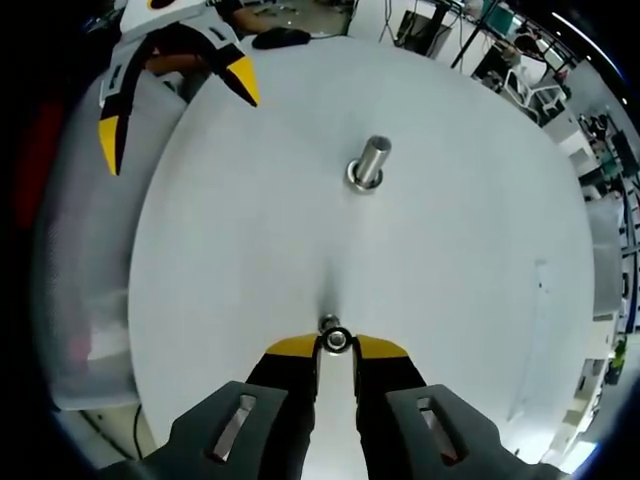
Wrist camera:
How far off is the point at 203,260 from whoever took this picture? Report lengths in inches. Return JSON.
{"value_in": 7.1}
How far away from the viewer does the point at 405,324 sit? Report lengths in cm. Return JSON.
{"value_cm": 18.4}
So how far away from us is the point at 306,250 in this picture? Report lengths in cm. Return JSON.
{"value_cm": 19.0}
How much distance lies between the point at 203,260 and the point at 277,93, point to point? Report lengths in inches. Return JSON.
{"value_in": 9.1}
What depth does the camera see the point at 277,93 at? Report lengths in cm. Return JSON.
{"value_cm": 22.9}
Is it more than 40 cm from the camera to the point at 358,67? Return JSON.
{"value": false}
